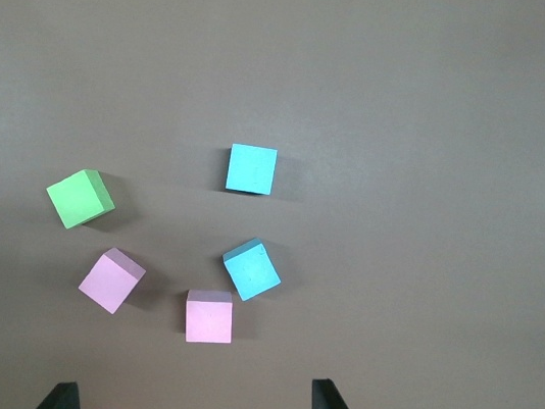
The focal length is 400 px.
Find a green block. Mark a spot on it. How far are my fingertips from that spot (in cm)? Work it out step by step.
Where the fingertips would meet: pixel (196, 385), depth ≈ 16.4 cm
Green block: pixel (81, 198), depth ≈ 52.0 cm
Forward = object depth - fingertip depth = 52.0 - 16.4 = 35.6 cm
Right of the fingertips ≈ -17.6 cm
Down from the fingertips ≈ -11.7 cm
Distance = √(forward² + right² + down²) = √(35.6² + (-17.6)² + (-11.7)²) = 41.4 cm
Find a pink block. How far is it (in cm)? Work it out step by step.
Location: (207, 306)
Opposite edges: (186, 315), (230, 317)
Apparent size = √((230 - 186)² + (317 - 315)²) = 44 px
Real size ≈ 6.2 cm
Depth = focal length · real size / apparent size = 400 · 6.2 / 44 = 56.4 cm
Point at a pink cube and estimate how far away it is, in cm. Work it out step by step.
Location: (114, 274)
Opposite edges: (95, 301), (128, 257)
Apparent size = √((128 - 95)² + (301 - 257)²) = 55 px
Real size ≈ 7.6 cm
Depth = focal length · real size / apparent size = 400 · 7.6 / 55 = 55.3 cm
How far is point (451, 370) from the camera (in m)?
0.615
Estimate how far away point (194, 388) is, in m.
0.621
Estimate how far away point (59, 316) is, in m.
0.605
